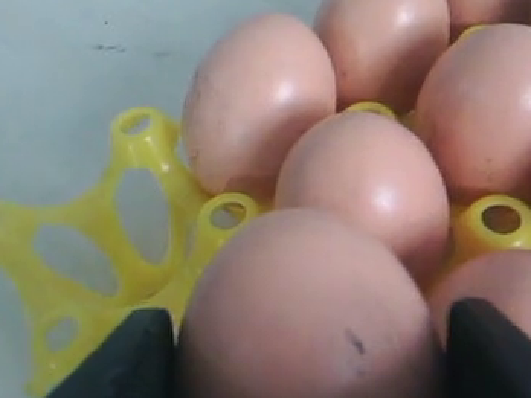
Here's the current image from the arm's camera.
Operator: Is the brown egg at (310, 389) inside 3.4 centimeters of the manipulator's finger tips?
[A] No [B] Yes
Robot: [B]
